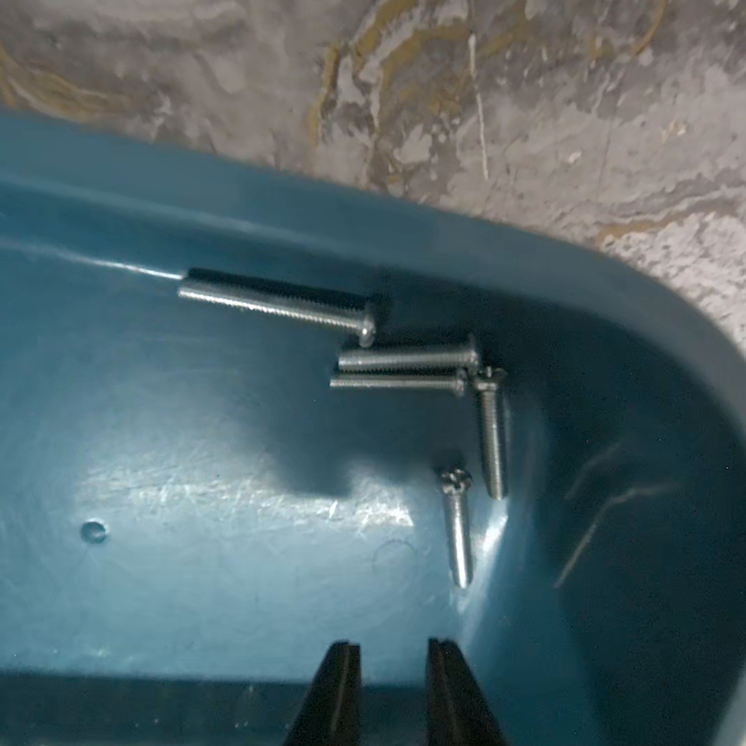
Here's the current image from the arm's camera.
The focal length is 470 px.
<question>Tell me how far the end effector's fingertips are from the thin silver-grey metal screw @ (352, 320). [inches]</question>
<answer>2.7</answer>
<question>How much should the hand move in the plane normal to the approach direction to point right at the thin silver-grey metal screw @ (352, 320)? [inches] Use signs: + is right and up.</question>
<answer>[-0.5, 2.2]</answer>
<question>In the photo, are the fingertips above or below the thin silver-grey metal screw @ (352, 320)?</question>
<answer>below</answer>
